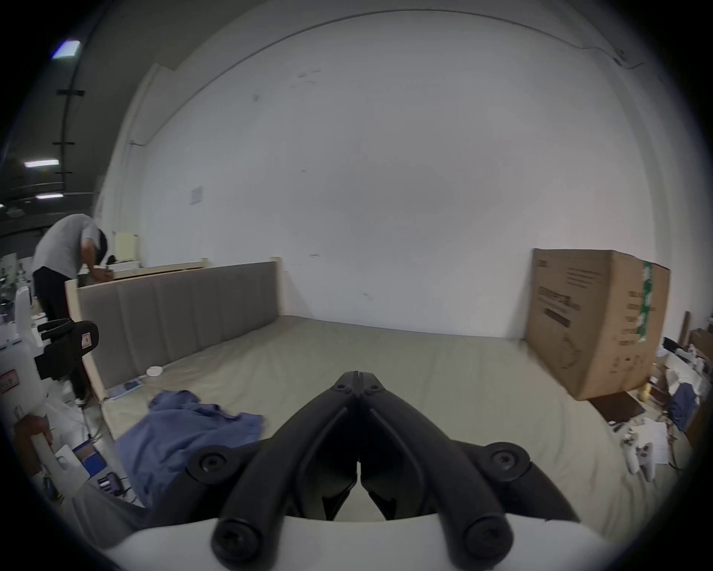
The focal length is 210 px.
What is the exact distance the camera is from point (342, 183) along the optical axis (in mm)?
1140

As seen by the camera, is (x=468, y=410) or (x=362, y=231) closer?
(x=468, y=410)

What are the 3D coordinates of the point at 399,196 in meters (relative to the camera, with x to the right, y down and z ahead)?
(0.232, -0.478, 1.056)

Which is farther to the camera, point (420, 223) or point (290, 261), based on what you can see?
point (290, 261)

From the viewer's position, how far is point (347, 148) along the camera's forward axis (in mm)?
1093

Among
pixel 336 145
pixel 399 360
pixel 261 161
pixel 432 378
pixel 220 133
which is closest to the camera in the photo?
pixel 432 378

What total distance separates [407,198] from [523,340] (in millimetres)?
1009

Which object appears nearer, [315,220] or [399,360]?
[399,360]

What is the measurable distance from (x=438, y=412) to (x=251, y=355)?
721mm

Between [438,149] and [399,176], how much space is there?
0.897ft

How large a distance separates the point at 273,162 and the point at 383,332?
134.8 cm

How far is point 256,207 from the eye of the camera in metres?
1.356

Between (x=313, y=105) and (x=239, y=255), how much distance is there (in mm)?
1245

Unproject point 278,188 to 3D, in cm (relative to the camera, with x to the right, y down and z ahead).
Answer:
(-52.9, -66.1, 127.9)

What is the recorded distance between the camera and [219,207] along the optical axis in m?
1.482

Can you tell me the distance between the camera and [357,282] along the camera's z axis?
120.4cm

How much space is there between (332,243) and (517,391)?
1150 millimetres

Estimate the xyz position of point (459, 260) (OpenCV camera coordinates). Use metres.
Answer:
(0.536, -0.135, 1.008)

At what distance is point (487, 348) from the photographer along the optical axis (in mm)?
845

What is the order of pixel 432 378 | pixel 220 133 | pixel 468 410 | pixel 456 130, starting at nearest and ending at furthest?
pixel 468 410, pixel 432 378, pixel 456 130, pixel 220 133

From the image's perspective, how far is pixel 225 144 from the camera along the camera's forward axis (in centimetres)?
139.0

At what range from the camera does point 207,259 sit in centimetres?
161.3

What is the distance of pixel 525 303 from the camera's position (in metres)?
0.914
